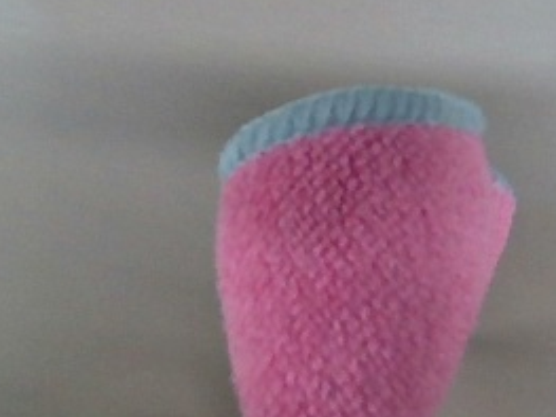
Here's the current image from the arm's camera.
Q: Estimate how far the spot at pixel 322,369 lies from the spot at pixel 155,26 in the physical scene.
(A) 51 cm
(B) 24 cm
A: (B) 24 cm
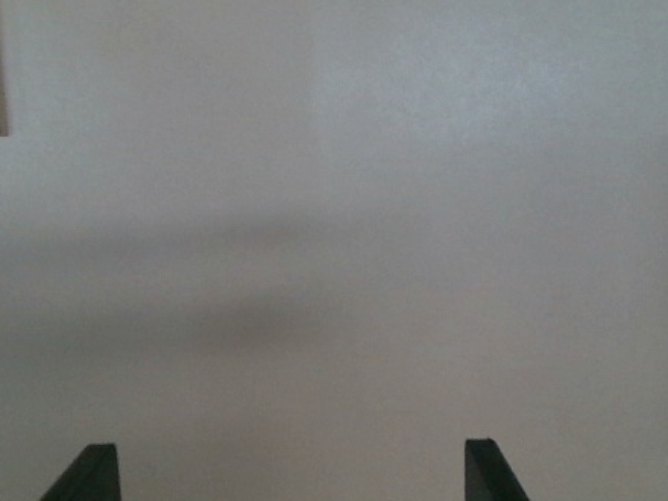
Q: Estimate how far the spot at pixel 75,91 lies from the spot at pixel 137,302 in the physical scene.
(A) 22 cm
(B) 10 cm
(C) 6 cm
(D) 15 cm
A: (A) 22 cm
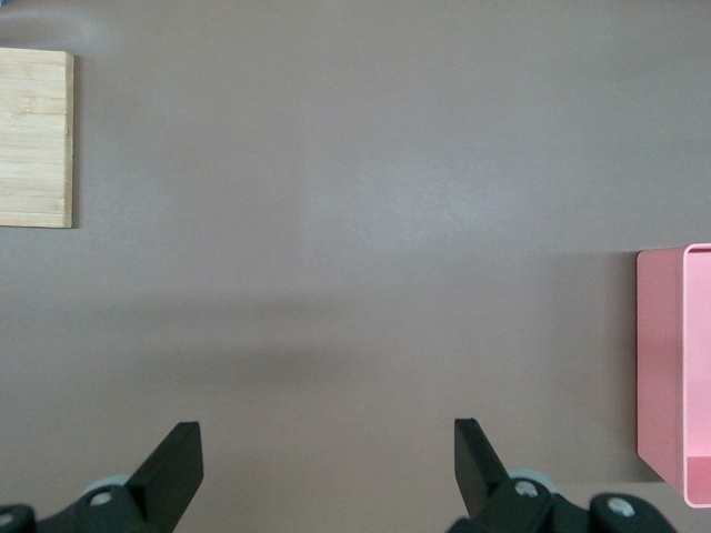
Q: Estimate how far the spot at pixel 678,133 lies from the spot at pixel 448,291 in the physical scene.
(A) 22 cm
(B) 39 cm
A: (B) 39 cm
